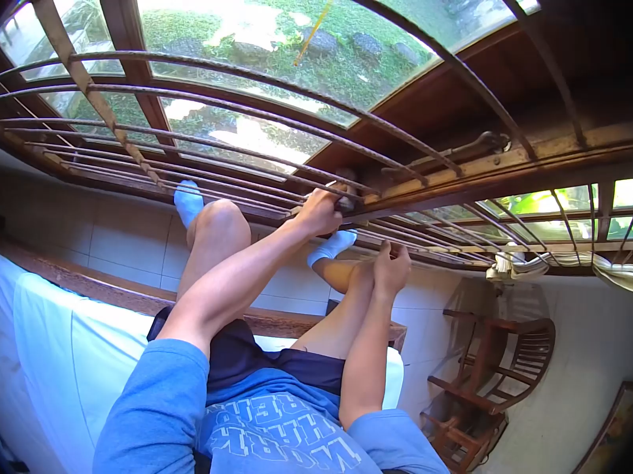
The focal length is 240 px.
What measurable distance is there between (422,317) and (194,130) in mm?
2203

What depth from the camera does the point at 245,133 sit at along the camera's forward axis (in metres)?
1.749

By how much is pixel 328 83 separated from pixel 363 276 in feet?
6.974

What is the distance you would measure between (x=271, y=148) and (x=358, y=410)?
1.784 m

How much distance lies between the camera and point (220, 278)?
1.023 feet

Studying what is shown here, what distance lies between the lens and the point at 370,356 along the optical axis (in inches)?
15.62

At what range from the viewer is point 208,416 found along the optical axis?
0.243 m

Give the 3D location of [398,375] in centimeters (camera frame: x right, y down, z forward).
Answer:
(24.6, 40.8, 60.3)

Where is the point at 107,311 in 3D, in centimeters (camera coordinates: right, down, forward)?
(-48.1, 17.3, 38.4)

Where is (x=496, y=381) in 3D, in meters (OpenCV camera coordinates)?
(1.402, 1.109, 1.232)

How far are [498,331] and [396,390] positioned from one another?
48.31 inches

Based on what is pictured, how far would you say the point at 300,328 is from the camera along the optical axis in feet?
1.927

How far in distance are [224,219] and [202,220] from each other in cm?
4.5

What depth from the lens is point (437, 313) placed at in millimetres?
1574

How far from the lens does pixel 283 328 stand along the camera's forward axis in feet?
1.893

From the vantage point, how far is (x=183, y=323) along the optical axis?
25.2 centimetres

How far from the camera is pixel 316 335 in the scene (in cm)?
48.9
